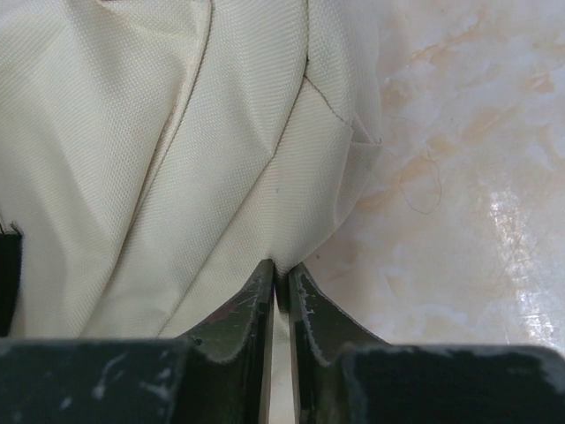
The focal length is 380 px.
The distance between the lens and point (453, 90) is 16.7 centimetres.
The distance separating point (399, 229) and point (441, 62) is roughly 7.7 centimetres.
Straight-line distance, point (6, 216) to point (504, 270): 23.6 centimetres.
Taking depth into account, point (503, 88) and point (555, 310) are 9.6 centimetres apart.
Point (441, 62) has a depth from the camera of 16.9 centimetres.
Point (504, 270) is at a depth of 16.1 centimetres.
In camera coordinates, point (555, 310) has a depth of 15.4 centimetres.
